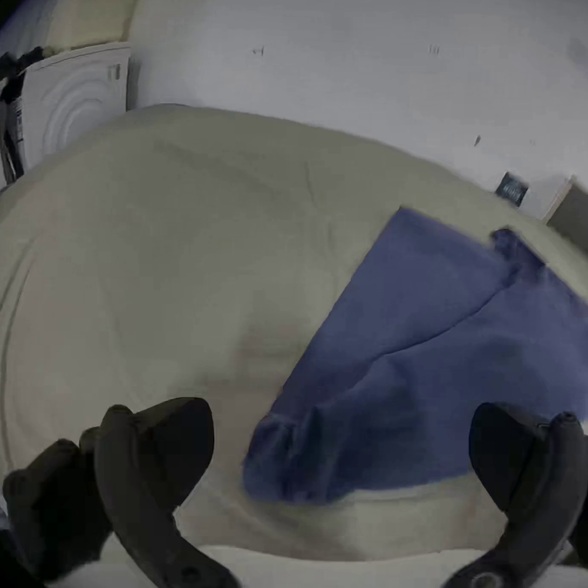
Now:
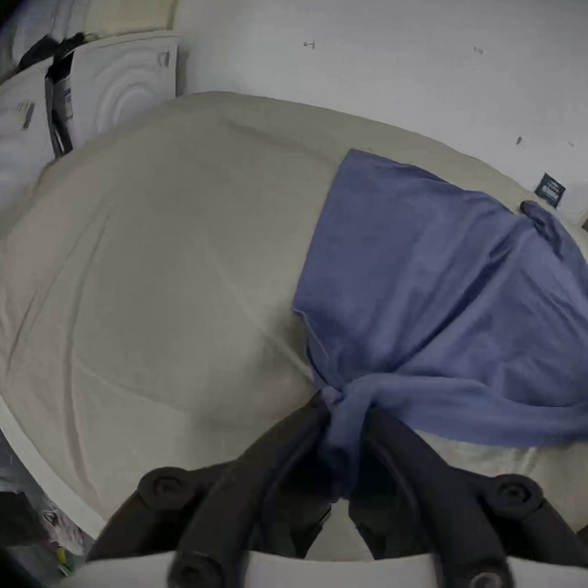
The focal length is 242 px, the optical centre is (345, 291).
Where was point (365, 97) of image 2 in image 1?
[314, 101]
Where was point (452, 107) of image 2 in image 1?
[407, 108]
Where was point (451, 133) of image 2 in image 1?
[406, 136]
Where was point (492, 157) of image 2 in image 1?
[450, 159]
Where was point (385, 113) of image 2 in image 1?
[336, 118]
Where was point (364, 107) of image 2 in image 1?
[314, 112]
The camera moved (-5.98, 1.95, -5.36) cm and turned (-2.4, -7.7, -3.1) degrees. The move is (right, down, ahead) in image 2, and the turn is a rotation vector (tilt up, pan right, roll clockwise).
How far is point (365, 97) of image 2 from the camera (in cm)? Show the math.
Match in image 1: (314, 101)
Lens distortion: too large to triangulate
Depth by eye ≈ 77.9 cm
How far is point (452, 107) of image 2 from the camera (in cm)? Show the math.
Match in image 1: (407, 108)
Lens distortion: too large to triangulate
Depth by eye ≈ 74.1 cm
